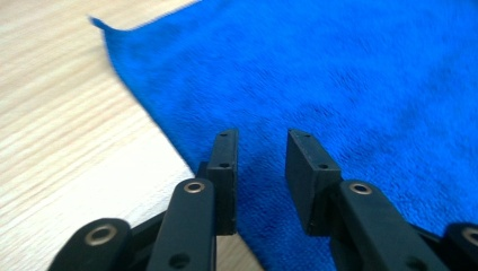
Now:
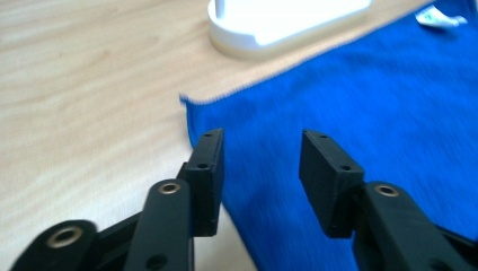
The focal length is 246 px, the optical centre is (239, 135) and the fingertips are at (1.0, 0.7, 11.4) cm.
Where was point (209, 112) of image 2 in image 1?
[132, 39]
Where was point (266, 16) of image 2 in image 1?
out of view
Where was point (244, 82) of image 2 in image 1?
[168, 10]
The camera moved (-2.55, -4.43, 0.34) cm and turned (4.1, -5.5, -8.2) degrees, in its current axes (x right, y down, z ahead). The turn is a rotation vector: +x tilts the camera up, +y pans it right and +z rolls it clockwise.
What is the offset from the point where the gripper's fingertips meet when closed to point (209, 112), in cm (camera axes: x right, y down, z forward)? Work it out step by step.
Same point in image 1: (132, 39)
Lens distortion: small
Without the rotation = (132, 39) rotated by (-4.1, 5.5, 8.2) degrees = (174, 50)
Disparity in y = 50 − 112 = -62 px
Pixels from centre = 50 − 135 = -85 px
Depth = (focal length × move down − pixels from centre × move ahead) ÷ disparity = (246 × (-4.43) − (-85) × 0.34) ÷ (-62) = (-1089.78 − (-28.9)) ÷ (-62) = -1060.88 ÷ (-62) = 17.1 cm
Right of the camera = (x − centre x) × depth ÷ focal length = (209 − 239) × 17.1 ÷ 246 = -2.1 cm
Down from the camera = (y − centre y) × depth ÷ focal length = (112 − 135) × 17.1 ÷ 246 = -1.6 cm
Offset = (right, down, depth) − fingertips = (-2.1, -1.6, 17.1) − (1.0, 0.7, 11.4) = (-3.1, -2.3, 5.7) cm
Is that point where the fingertips would close? no
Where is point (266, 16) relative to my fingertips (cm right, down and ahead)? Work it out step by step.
Same point in image 1: out of view, so can't triangulate
Estimated depth ≈ 21.8 cm
Right of the camera ≈ 2.4 cm
Down from the camera ≈ -10.7 cm
Offset = (right, down, depth) − fingertips = (2.4, -10.7, 21.8) − (1.0, 0.7, 11.4) = (1.4, -11.4, 10.4) cm
Is that point where the fingertips would close? no
